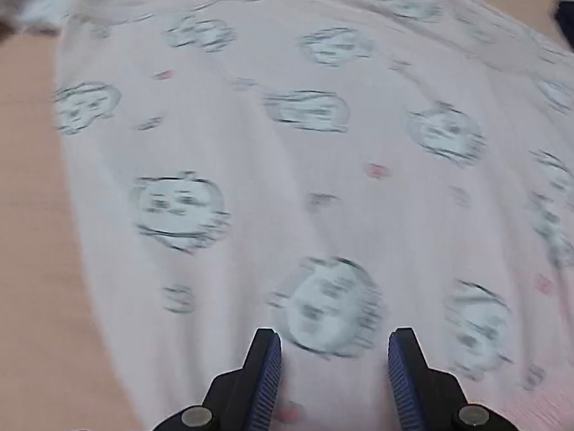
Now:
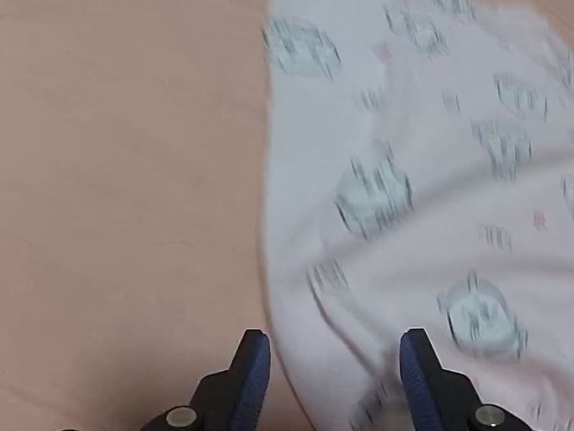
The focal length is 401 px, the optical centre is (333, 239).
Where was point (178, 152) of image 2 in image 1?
out of view
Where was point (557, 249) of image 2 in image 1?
[410, 197]
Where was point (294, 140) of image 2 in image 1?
[76, 198]
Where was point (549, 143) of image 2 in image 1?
[385, 84]
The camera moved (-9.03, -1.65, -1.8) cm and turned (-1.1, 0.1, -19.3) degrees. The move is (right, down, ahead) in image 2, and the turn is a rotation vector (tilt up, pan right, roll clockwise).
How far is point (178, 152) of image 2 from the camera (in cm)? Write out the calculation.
Same point in image 1: out of view, so can't triangulate
Depth ≈ 15.7 cm
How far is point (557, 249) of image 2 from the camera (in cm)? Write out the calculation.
Same point in image 1: (410, 197)
Lens distortion: too large to triangulate
Depth ≈ 21.2 cm
